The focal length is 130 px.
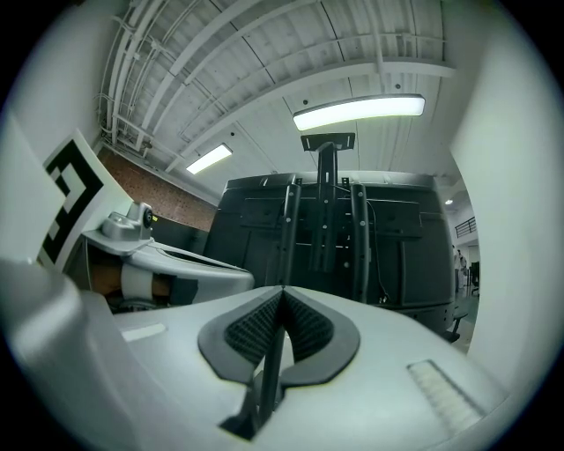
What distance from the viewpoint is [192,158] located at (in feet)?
7.097

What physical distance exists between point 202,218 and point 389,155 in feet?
14.587

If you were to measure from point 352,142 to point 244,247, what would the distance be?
2.307 feet

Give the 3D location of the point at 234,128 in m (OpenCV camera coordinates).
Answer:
(-0.707, -1.334, 1.561)

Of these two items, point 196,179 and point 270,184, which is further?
point 196,179

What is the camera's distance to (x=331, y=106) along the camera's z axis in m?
0.837

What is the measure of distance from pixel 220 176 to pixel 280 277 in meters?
3.100

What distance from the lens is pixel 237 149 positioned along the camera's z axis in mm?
1965

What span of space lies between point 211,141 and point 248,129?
2.375ft

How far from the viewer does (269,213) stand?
1.590 ft

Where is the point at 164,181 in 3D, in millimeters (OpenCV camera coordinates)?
(-2886, -1006, 2437)

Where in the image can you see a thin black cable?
(376, 255)

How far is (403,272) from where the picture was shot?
346 millimetres

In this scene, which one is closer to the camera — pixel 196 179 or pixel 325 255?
pixel 325 255

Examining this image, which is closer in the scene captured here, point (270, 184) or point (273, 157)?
point (270, 184)

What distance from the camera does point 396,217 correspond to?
34.7 centimetres

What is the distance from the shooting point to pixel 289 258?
368mm

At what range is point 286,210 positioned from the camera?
1.364 feet
